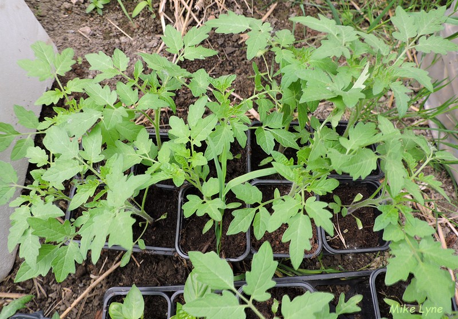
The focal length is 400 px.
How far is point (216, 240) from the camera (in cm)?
47.1
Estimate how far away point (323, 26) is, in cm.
39.6
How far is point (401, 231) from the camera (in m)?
0.364
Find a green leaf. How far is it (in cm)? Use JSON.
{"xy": [261, 274], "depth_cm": 33.7}
